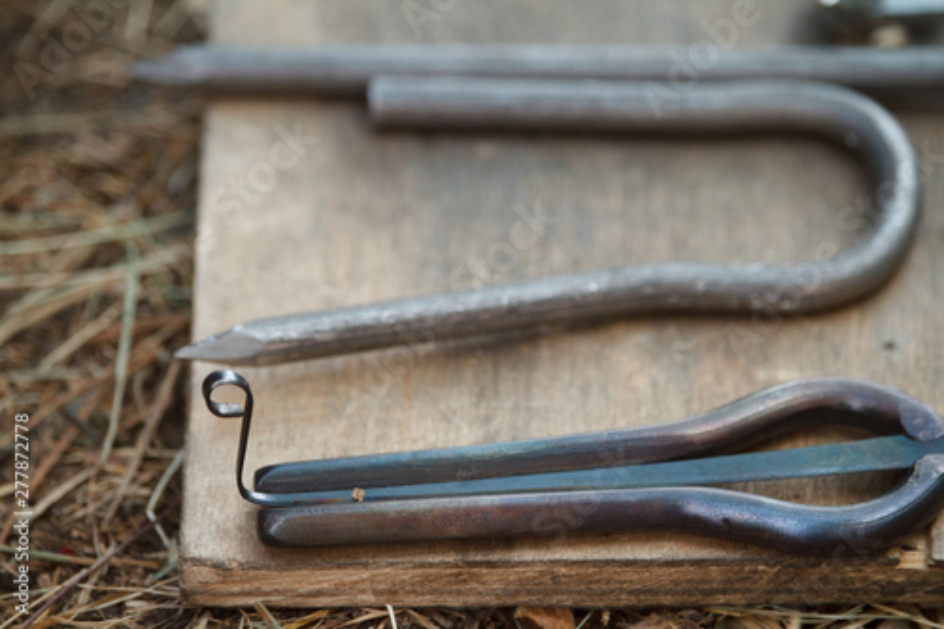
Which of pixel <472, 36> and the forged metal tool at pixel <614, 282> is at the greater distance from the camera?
Of pixel <472, 36> and the forged metal tool at pixel <614, 282>, the one farther from the camera is pixel <472, 36>.
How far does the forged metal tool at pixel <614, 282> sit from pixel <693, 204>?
The Euclidean distance from pixel <693, 204> to the forged metal tool at pixel <614, 282> measures 18 millimetres.
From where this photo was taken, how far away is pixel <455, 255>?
Along the camera's viewing axis, pixel <455, 255> is 171 millimetres out.
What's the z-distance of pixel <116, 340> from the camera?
In this image, the depth of pixel <116, 340> is roughly 174 millimetres.
